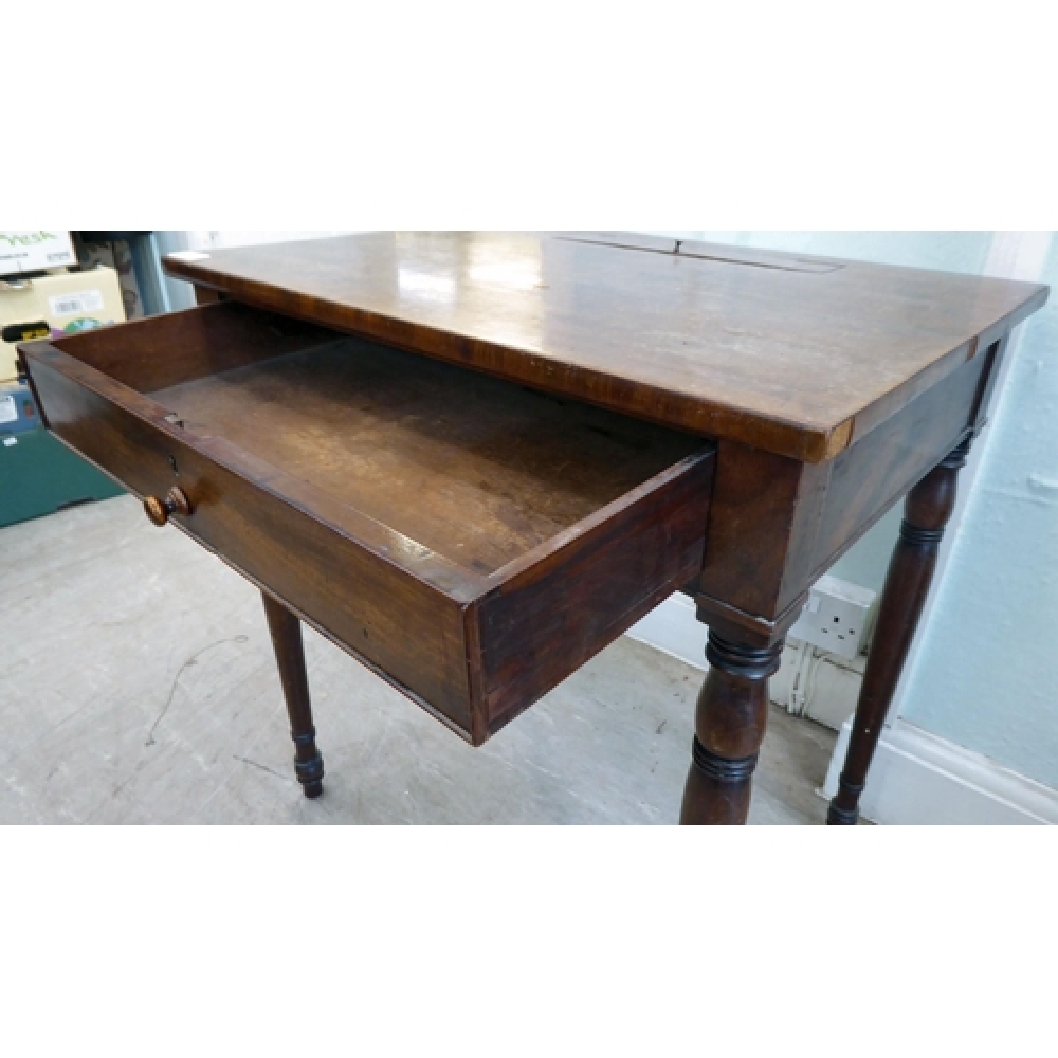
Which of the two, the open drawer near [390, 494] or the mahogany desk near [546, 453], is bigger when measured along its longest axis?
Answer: The mahogany desk.
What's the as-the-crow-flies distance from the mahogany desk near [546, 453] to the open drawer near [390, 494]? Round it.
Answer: 17 cm.
